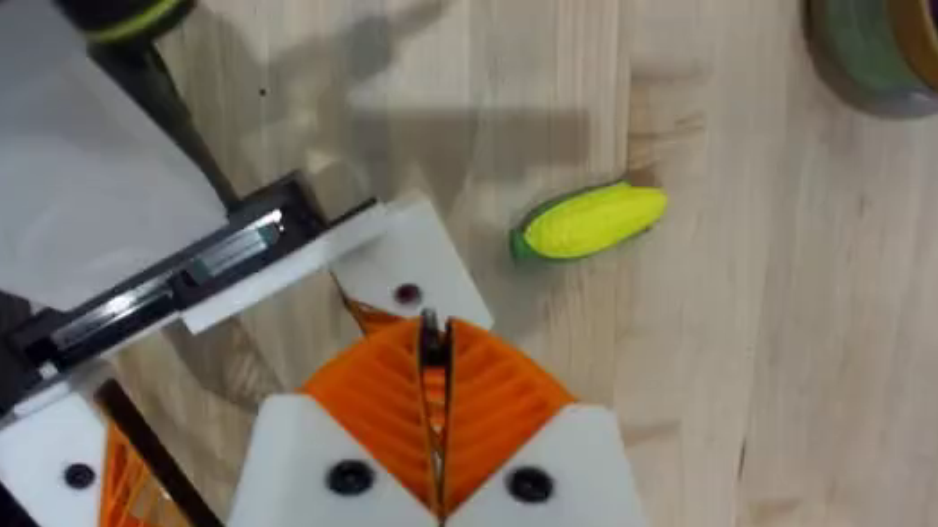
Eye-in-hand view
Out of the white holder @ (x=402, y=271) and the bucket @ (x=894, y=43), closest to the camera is the white holder.
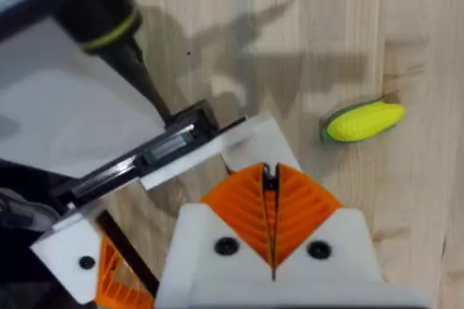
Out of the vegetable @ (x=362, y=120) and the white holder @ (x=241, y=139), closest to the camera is the white holder.
